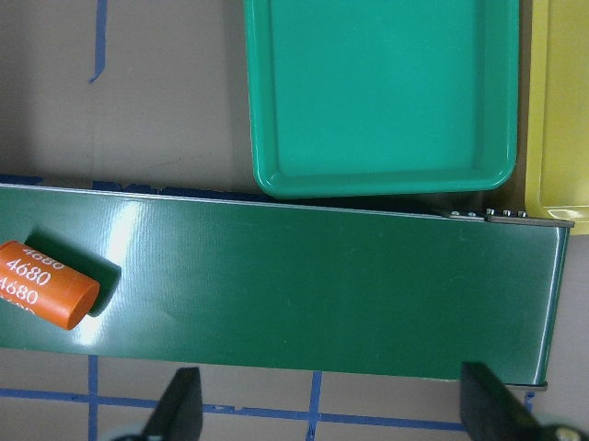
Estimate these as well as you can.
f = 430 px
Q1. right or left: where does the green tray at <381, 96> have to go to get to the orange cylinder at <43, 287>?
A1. Left.

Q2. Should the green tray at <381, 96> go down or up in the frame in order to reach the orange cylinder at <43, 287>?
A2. Down.

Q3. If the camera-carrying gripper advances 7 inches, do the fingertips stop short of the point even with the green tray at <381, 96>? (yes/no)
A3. Yes.

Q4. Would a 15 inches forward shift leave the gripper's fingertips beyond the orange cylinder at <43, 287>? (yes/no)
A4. Yes.

